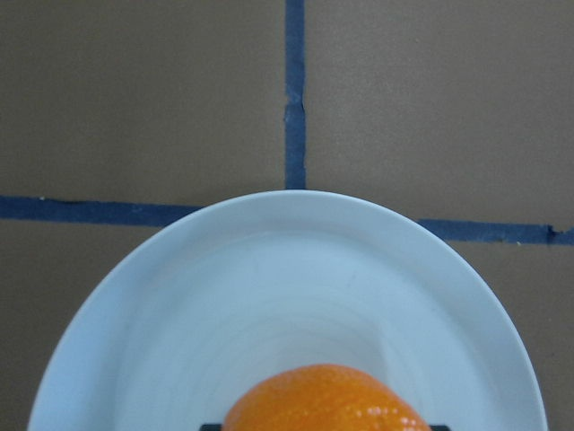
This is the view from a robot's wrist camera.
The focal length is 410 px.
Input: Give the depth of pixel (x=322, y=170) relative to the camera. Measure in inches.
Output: 7.4 inches or so.
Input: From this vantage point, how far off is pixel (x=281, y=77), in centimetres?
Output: Approximately 19.7 centimetres.
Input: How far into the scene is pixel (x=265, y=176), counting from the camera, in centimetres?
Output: Pixel (x=265, y=176) sits about 18.5 centimetres away.
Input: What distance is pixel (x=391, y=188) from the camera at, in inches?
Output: It's 7.5 inches away.
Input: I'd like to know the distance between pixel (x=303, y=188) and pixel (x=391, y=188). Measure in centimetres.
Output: roughly 4.1 centimetres
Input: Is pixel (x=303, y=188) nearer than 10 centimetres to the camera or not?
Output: no
